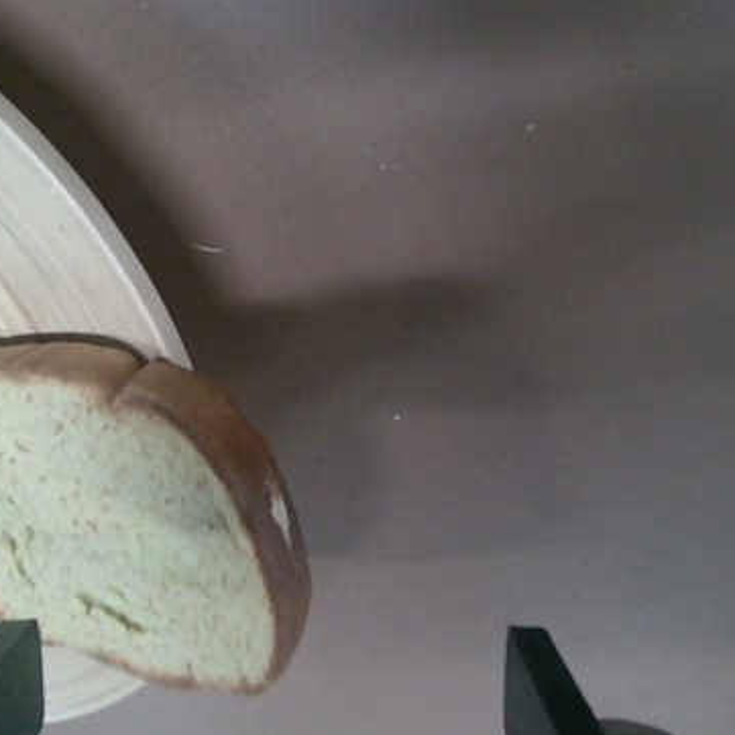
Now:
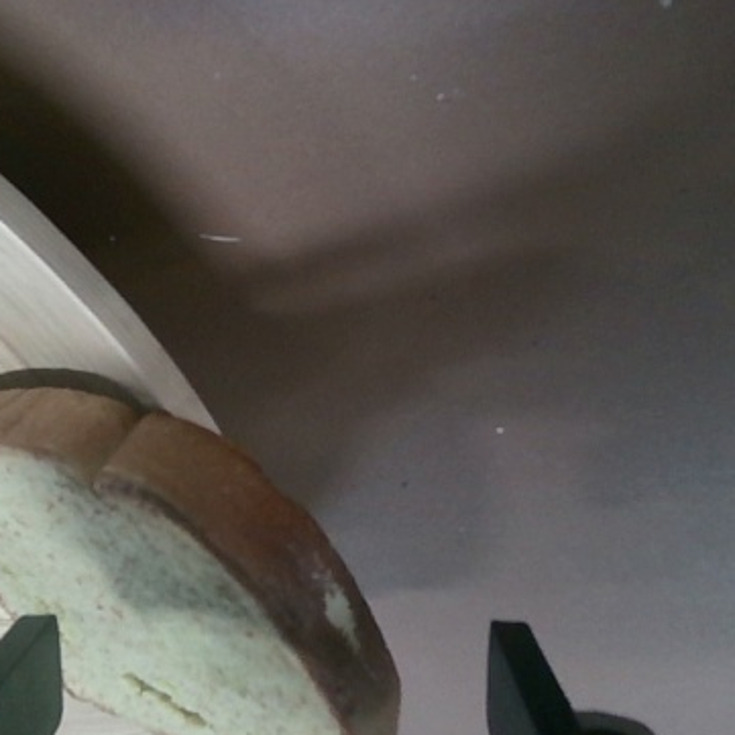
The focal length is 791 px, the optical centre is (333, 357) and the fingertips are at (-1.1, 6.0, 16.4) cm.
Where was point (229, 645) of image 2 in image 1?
[190, 540]
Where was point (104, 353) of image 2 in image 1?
[123, 314]
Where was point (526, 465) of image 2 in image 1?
[413, 449]
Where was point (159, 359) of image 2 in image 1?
[165, 321]
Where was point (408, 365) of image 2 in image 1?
[333, 361]
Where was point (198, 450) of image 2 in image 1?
[193, 384]
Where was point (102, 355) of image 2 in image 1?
[120, 316]
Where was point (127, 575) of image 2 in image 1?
[115, 484]
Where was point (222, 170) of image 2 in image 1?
[219, 198]
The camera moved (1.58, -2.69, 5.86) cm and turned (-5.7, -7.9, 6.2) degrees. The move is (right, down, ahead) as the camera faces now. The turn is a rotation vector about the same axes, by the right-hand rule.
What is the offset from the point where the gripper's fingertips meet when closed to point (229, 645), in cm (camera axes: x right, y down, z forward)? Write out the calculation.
Match in image 1: (190, 540)
Lens distortion: small
Without the rotation = (190, 540) rotated by (5.7, 7.9, -6.2) degrees = (318, 465)
Shift in y = 465 - 645 = -180 px
Pixels from centre = 465 - 357 = 108 px
Depth = (focal length · move down - pixels from centre · move ahead) / shift = (791 · (-2.69) - 108 · 5.86) / (-180) = (-2127.79 - 632.88) / (-180) = -2760.67 / (-180) = 15.3 cm
Right of the camera = (x - centre x) · depth / focal length = (229 - 333) · 15.3 / 791 = -2.0 cm
Down from the camera = (y - centre y) · depth / focal length = (645 - 357) · 15.3 / 791 = 5.6 cm
Offset = (right, down, depth) - fingertips = (-2.0, 5.6, 15.3) - (-1.1, 6.0, 16.4) = (-0.9, -0.4, -1.1) cm
Between the fingers? yes
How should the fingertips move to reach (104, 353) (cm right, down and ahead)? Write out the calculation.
Match in image 1: (123, 314)
Lens distortion: small
Without the rotation = (123, 314) rotated by (5.7, 7.9, -6.2) degrees = (227, 253)
Shift in x = 227 - 104 = 123 px
Pixels from centre = 227 - 333 = -106 px
Depth = (focal length · move right - pixels from centre · move ahead) / shift = (791 · 1.58 - (-106) · 5.86) / 123 = (1249.78 - (-621.16)) / 123 = 1870.94 / 123 = 15.2 cm
Right of the camera = (x - centre x) · depth / focal length = (104 - 333) · 15.2 / 791 = -4.4 cm
Down from the camera = (y - centre y) · depth / focal length = (353 - 357) · 15.2 / 791 = -0.1 cm
Offset = (right, down, depth) - fingertips = (-4.4, -0.1, 15.2) - (-1.1, 6.0, 16.4) = (-3.3, -6.1, -1.2) cm
Between the fingers? no
